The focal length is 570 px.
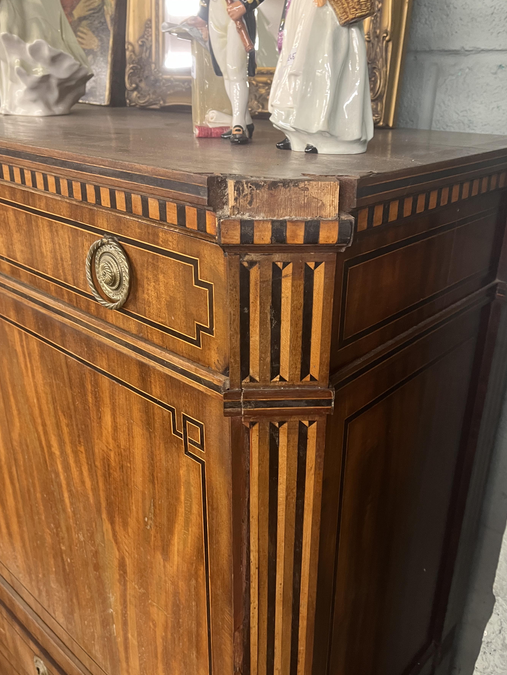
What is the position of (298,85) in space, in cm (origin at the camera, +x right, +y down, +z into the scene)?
(5, -26, 58)

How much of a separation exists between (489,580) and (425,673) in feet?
0.69

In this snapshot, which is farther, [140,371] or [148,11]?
[148,11]

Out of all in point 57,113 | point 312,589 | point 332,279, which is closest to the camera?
point 332,279

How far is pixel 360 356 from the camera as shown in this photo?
568mm

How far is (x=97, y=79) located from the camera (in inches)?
45.8

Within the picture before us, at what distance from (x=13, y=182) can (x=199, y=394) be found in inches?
13.6

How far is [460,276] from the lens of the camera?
2.34 feet

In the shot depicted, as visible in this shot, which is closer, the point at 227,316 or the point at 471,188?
the point at 227,316

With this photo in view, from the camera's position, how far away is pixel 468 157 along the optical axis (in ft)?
1.98

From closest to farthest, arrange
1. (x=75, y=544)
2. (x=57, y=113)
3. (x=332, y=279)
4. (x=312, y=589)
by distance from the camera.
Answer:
(x=332, y=279), (x=312, y=589), (x=75, y=544), (x=57, y=113)

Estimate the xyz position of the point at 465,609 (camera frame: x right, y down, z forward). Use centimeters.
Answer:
(42, 53, 113)

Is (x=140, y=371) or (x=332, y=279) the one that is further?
(x=140, y=371)

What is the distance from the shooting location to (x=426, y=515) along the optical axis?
0.85 metres

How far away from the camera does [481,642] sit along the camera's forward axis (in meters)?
0.66

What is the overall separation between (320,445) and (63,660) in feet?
2.26

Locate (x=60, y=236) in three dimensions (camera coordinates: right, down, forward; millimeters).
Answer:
(-216, -114, 646)

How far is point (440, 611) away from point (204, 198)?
879 millimetres

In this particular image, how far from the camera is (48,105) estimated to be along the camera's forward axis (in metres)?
0.97

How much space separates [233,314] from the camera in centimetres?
48

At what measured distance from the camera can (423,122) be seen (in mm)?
958

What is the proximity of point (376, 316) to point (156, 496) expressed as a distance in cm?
32

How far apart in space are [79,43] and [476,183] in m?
0.91
